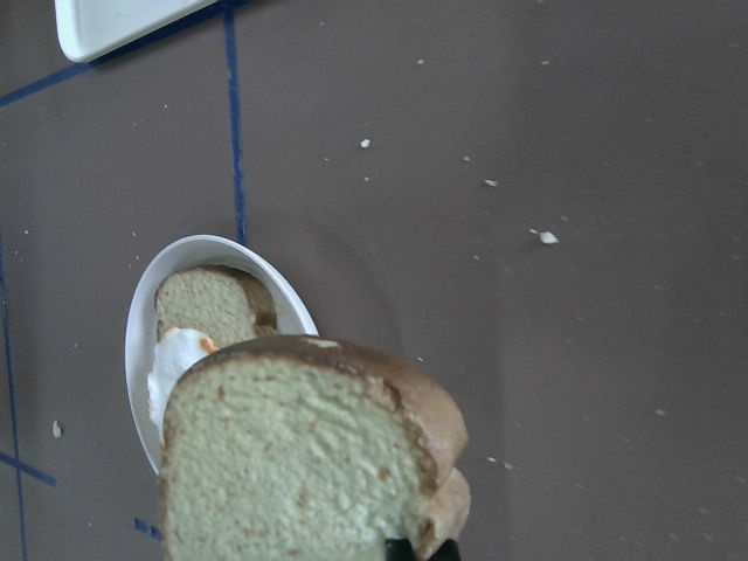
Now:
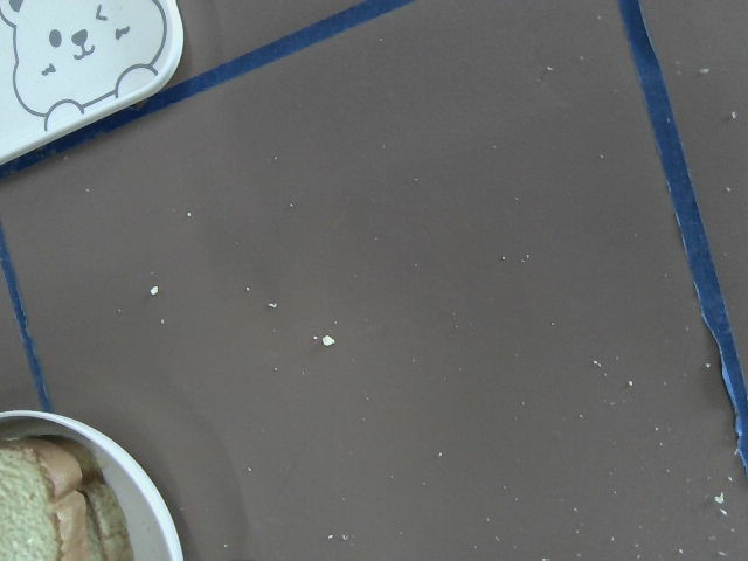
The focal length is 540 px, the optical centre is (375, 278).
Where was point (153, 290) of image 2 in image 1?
[364, 143]
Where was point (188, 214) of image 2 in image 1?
[422, 62]
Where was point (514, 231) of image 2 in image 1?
out of view
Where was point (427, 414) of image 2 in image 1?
[653, 357]
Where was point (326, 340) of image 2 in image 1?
[546, 237]
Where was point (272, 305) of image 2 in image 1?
[491, 183]
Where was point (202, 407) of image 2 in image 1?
[386, 279]
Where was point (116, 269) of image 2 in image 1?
[332, 114]
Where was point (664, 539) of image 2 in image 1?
out of view
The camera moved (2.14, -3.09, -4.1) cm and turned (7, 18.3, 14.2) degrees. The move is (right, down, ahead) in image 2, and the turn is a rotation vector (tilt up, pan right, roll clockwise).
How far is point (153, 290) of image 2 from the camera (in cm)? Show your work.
In image 1: (364, 143)
Lens distortion: small
With the camera's turn undone = (364, 143) rotated by (-7, -18.3, -14.2) degrees = (161, 234)
Parallax in y = 234 - 290 = -56 px
Pixels from centre = 234 - 278 = -44 px
Depth = (focal length · move down - pixels from centre · move ahead) / parallax = (540 · (-3.09) - (-44) · (-4.1)) / (-56) = (-1668.6 - 180.4) / (-56) = -1849 / (-56) = 33.0 cm
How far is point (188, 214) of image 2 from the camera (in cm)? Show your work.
In image 1: (422, 62)
Lens distortion: small
With the camera's turn undone = (422, 62) rotated by (-7, -18.3, -14.2) degrees = (203, 145)
Parallax in y = 145 - 214 = -69 px
Pixels from centre = 145 - 278 = -133 px
Depth = (focal length · move down - pixels from centre · move ahead) / parallax = (540 · (-3.09) - (-133) · (-4.1)) / (-69) = (-1668.6 - 545.3) / (-69) = -2213.9 / (-69) = 32.1 cm
